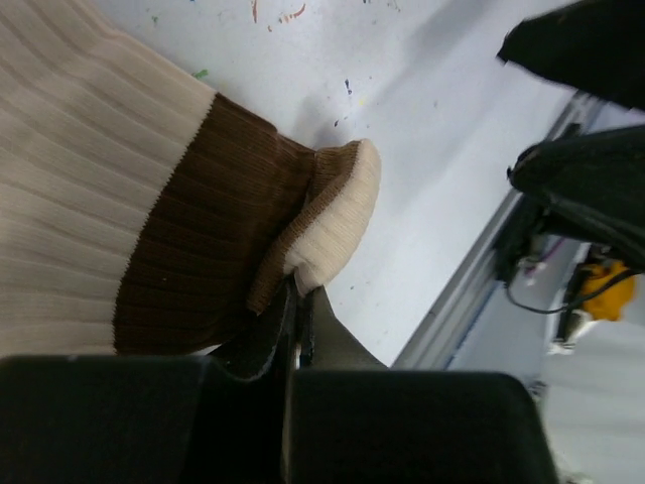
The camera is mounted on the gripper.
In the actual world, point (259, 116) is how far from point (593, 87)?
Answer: 12.0 centimeters
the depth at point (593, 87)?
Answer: 14.1 centimeters
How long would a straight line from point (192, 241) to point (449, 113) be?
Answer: 17.5 centimeters
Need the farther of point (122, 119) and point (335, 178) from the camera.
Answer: Point (335, 178)
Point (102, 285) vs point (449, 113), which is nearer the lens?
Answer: Point (102, 285)
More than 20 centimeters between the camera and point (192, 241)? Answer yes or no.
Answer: No
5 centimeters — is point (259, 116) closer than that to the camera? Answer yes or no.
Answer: No
